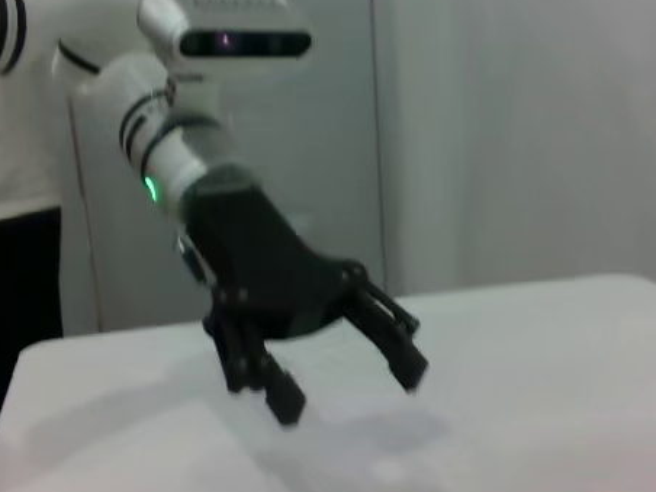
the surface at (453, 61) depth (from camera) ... 5.3 feet
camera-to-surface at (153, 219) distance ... 6.6 feet
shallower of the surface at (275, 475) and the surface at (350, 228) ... The surface at (275, 475)
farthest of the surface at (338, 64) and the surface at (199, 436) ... The surface at (338, 64)
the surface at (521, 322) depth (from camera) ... 2.6 feet
